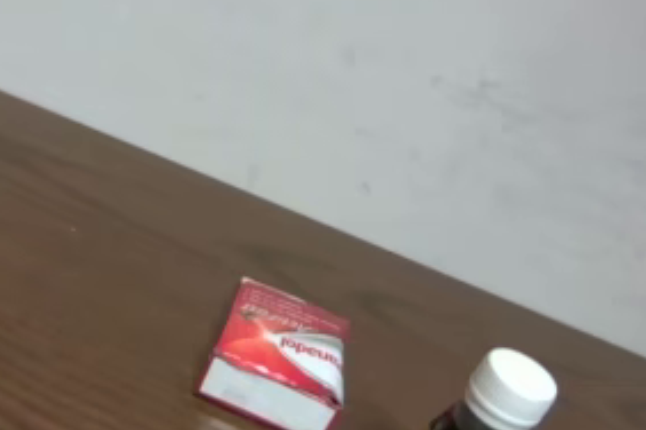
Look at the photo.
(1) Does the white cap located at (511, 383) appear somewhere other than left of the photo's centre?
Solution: yes
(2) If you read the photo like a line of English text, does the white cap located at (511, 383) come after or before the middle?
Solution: after
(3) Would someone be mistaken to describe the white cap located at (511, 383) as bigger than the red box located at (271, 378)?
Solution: yes
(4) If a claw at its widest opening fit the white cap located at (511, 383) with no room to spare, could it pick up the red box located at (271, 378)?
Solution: no
